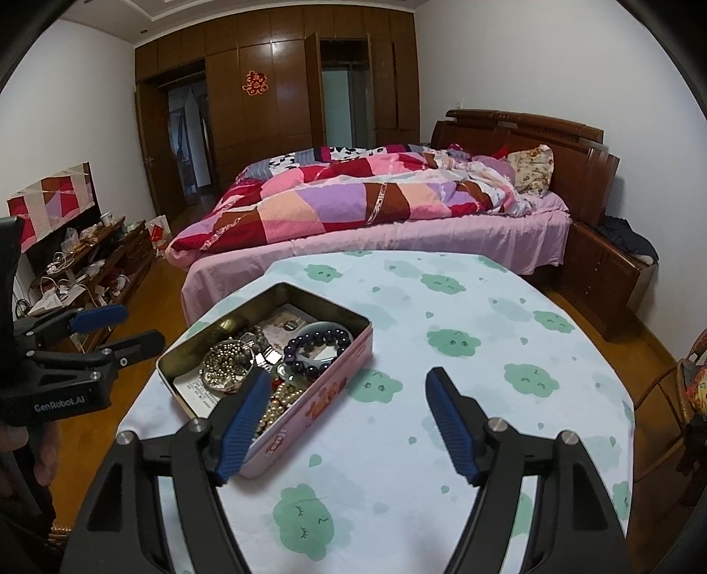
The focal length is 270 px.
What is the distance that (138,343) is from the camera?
0.444 feet

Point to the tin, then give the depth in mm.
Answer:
(309,398), 218 mm

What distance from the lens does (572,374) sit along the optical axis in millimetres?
228

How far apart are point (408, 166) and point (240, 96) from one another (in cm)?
250.4

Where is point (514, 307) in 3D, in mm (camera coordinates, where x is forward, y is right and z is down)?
(336, 244, 9)

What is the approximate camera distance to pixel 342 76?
2949 mm

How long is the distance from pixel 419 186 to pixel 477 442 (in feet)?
3.91

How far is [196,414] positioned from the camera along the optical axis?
0.23 meters

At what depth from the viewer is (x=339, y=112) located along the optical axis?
3282 millimetres

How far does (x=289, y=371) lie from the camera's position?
0.868 ft

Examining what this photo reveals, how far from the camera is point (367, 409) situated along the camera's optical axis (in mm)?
248

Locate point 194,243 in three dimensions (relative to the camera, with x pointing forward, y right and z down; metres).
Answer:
(0.861, -0.545, -0.213)

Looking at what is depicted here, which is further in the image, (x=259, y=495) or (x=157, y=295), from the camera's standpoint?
(x=157, y=295)

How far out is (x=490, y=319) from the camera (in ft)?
1.07

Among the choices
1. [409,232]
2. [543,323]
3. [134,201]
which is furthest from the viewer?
[134,201]

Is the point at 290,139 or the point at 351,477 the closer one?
the point at 351,477

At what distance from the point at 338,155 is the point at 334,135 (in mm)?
2009

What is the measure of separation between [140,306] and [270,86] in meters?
2.72
